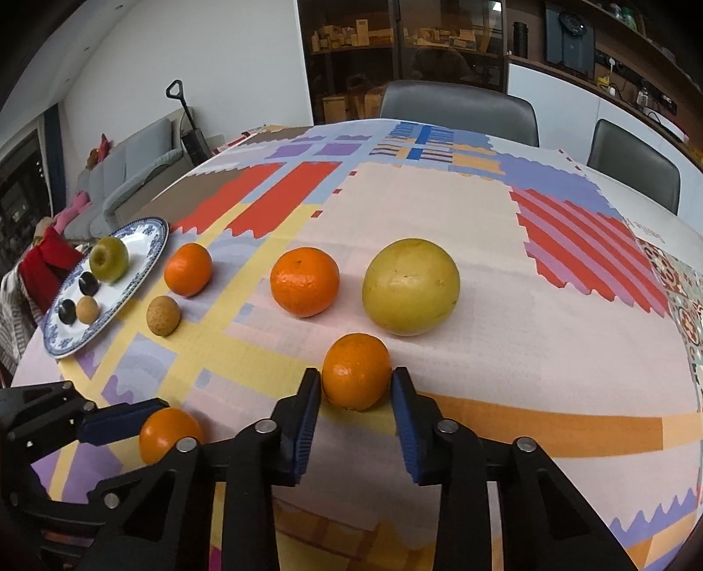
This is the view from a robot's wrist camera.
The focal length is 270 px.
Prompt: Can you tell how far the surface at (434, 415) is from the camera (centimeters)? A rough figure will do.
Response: 8 cm.

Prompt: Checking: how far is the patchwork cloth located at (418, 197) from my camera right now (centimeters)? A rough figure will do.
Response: 25 cm.

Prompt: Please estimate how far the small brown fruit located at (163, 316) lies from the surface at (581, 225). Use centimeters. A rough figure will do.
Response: 39 cm.

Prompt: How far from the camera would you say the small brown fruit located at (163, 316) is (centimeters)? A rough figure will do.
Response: 15 cm.

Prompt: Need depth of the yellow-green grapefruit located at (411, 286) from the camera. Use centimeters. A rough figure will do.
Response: 12 cm.

